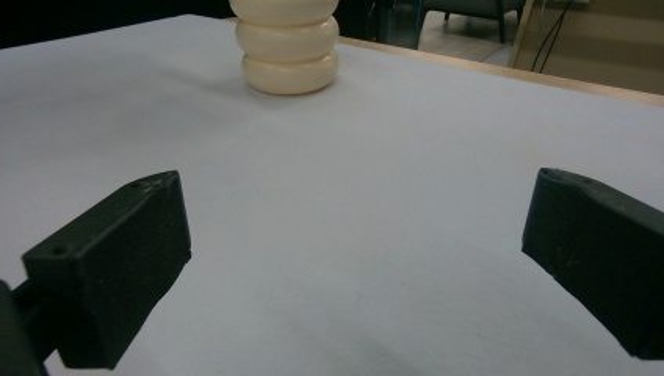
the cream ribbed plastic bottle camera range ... 12.2 inches
